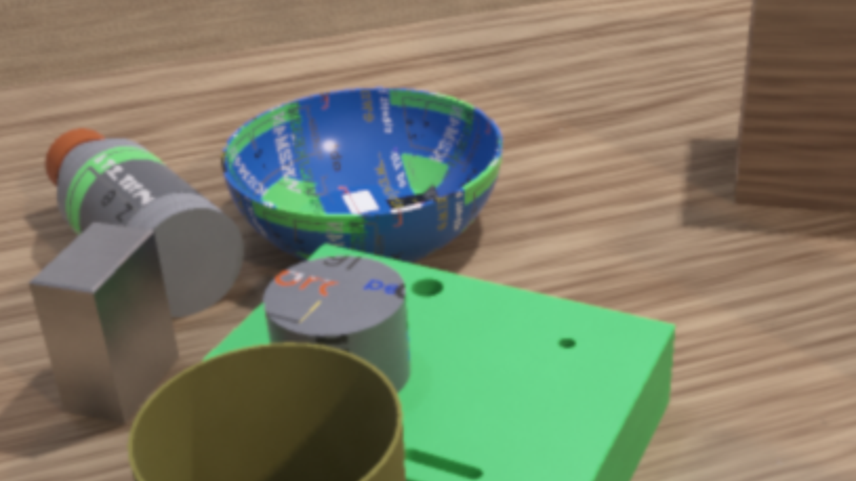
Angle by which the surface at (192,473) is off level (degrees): 86 deg
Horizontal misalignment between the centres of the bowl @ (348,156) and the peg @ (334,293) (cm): 14.0 centimeters
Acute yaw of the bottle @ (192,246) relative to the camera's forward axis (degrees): 34 deg
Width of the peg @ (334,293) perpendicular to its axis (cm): 4.2 centimeters
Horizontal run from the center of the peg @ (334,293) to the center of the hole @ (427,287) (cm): 5.2 centimeters
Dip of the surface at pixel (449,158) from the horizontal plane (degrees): 55 deg
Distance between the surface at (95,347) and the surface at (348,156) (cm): 18.1 centimeters
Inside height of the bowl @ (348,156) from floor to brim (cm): 3.7 centimeters
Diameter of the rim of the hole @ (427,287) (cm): 1.2 centimeters
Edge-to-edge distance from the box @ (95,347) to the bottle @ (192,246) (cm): 1.0 centimeters
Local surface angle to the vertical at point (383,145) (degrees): 36 deg
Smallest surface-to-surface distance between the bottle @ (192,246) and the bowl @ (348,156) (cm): 0.7 centimeters
